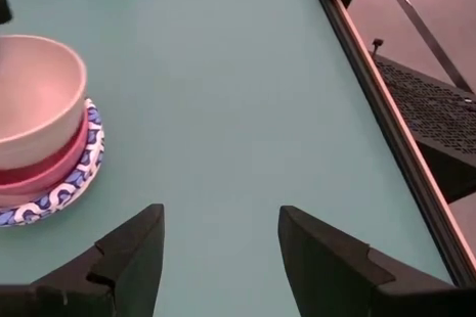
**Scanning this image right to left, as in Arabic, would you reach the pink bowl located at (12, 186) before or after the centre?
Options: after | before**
after

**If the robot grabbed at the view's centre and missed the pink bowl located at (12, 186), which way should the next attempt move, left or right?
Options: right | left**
left

